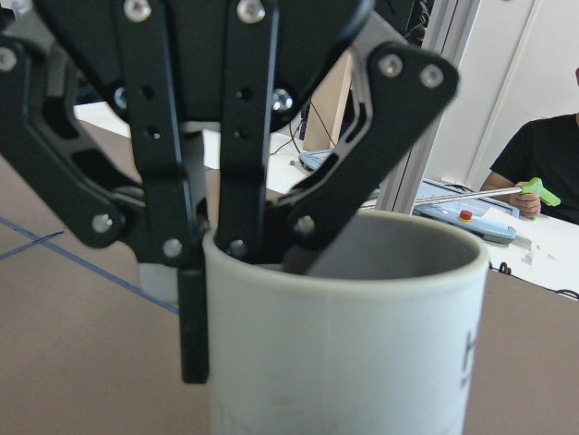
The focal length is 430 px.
For this image, determine the depth of the point at (535, 237). [cm] Round it. Write numbers in words.
One hundred six centimetres
For this image, determine the depth of the point at (520, 145). [cm] Round it. Write numbers in words.
One hundred forty-seven centimetres
For this image, determine the depth of the point at (440, 303). [cm] Round it. Write numbers in words.
Eleven centimetres
For this image, determine the depth of the point at (333, 326). [cm] Round it. Write numbers in words.
Ten centimetres
